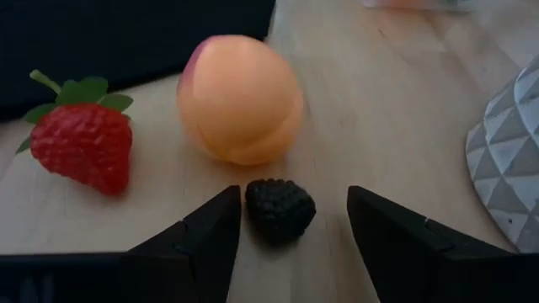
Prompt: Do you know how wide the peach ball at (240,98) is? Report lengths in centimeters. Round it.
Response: 5 centimeters

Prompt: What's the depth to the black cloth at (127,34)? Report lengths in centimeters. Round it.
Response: 16 centimeters

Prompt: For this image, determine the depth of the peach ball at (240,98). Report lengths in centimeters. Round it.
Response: 9 centimeters

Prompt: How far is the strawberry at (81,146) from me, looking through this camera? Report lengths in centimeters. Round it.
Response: 9 centimeters

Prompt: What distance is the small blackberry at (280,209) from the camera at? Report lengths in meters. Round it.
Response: 0.09 meters

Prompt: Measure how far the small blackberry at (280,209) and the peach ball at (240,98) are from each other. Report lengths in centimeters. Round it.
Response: 4 centimeters

